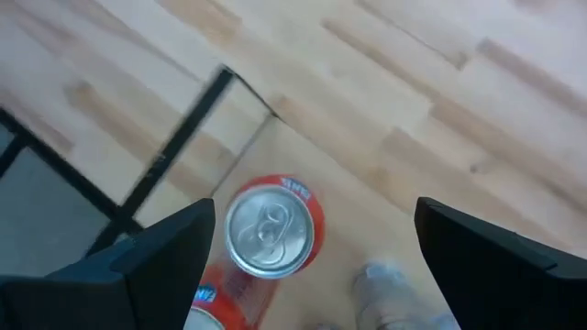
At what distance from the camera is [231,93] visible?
35.2 centimetres

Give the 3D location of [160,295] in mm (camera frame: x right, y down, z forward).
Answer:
(-32, 32, 72)

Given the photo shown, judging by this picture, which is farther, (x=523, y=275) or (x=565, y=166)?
(x=565, y=166)

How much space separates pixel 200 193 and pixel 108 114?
15.6cm

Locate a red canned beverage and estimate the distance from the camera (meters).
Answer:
[269,228], 0.172 meters

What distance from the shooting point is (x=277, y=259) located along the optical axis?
17.1 centimetres

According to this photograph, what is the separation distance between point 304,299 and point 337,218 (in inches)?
3.38

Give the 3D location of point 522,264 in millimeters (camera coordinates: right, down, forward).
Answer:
(49, 21, 62)

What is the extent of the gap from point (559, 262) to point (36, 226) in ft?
1.656

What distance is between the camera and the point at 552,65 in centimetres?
30.7

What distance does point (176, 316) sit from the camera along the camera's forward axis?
80mm

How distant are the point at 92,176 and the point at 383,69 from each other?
0.375m

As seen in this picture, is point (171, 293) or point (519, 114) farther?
point (519, 114)

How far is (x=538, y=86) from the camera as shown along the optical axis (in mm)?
309

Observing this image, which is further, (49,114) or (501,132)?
(49,114)

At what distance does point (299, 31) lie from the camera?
342mm

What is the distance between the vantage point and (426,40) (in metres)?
0.324

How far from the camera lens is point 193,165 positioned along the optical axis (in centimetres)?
35.7
